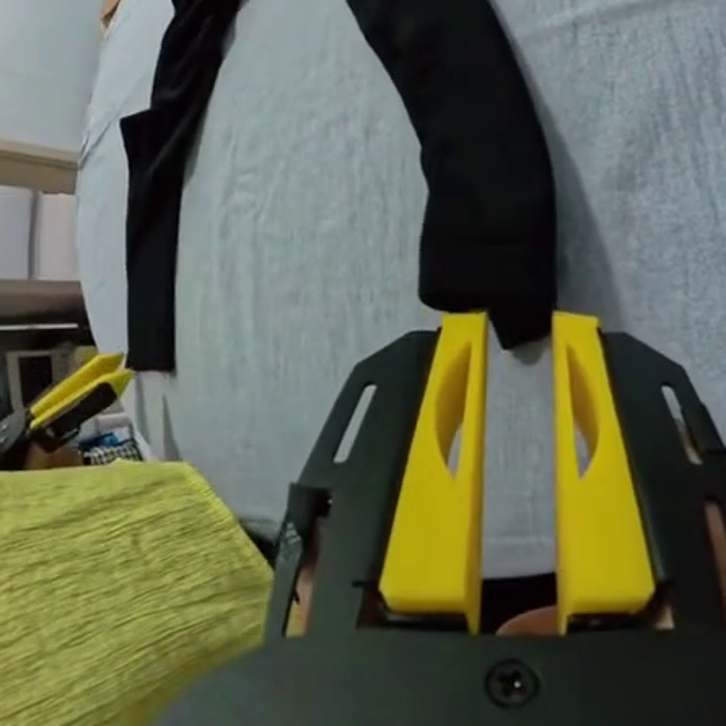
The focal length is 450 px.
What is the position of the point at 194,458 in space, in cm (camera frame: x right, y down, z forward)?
(-19.1, 10.3, 49.9)

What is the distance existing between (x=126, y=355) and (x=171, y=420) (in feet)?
0.455

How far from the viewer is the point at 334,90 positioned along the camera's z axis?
0.328 metres

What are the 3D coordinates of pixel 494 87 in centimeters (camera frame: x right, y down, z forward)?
(6.8, -16.4, 23.0)

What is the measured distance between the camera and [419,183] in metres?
0.279

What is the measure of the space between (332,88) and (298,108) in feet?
0.130

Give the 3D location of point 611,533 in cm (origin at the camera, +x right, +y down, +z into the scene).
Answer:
(3.7, 2.8, 6.1)

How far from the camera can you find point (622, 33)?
0.183 metres

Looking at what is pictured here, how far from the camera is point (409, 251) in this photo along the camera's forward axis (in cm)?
28.6

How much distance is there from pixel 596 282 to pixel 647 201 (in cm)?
5.1

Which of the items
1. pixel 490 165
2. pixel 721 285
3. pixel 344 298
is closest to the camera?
pixel 721 285

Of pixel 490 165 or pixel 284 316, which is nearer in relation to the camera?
pixel 490 165

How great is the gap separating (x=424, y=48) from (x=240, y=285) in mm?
250

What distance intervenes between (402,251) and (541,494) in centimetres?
17.4

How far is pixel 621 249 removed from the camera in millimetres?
199

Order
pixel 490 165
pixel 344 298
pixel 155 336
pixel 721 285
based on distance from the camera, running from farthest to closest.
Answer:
pixel 155 336 > pixel 344 298 > pixel 490 165 > pixel 721 285

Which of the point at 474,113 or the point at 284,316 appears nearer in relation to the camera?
the point at 474,113

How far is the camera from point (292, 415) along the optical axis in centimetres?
37.4

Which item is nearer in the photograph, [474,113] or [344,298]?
[474,113]

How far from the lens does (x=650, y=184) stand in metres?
0.185

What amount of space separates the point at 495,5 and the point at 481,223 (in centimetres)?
16.1

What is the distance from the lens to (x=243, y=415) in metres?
0.421

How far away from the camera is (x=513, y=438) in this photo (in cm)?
24.8
